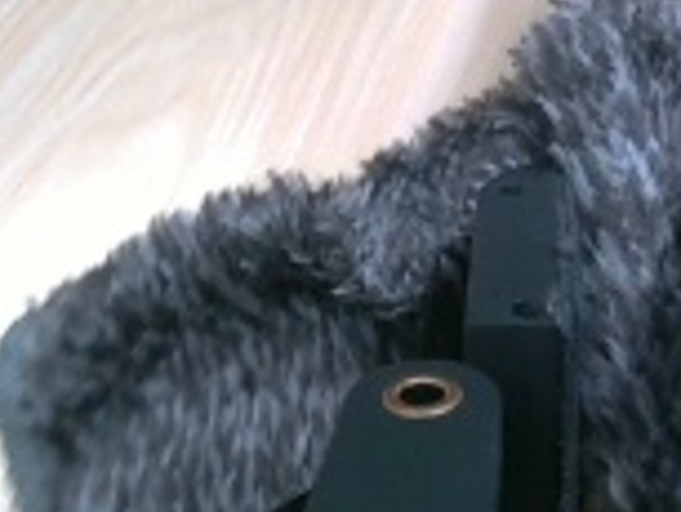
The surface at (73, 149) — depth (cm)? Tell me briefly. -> Relative to the camera, the surface at (73, 149) sits at a depth of 27.2 cm.
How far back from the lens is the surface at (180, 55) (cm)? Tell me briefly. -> The distance from the camera to the surface at (180, 55) is 29.1 cm.
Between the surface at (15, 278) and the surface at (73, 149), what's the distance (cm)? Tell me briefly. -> The distance separating the surface at (15, 278) and the surface at (73, 149) is roughly 4.0 cm.
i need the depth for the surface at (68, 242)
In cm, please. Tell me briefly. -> From the viewpoint of this photo, the surface at (68, 242) is 25.7 cm away.
